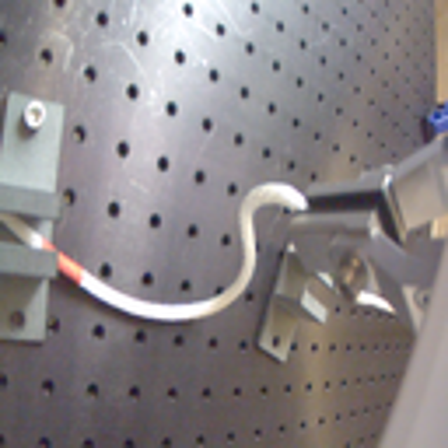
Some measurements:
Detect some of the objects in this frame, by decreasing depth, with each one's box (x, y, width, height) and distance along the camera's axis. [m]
1. gray mounting bracket: [259, 248, 70, 112]; 0.237 m
2. gray mounting bracket: [0, 91, 63, 252]; 0.157 m
3. metal bracket: [0, 186, 63, 34]; 0.140 m
4. metal bracket: [0, 242, 56, 38]; 0.133 m

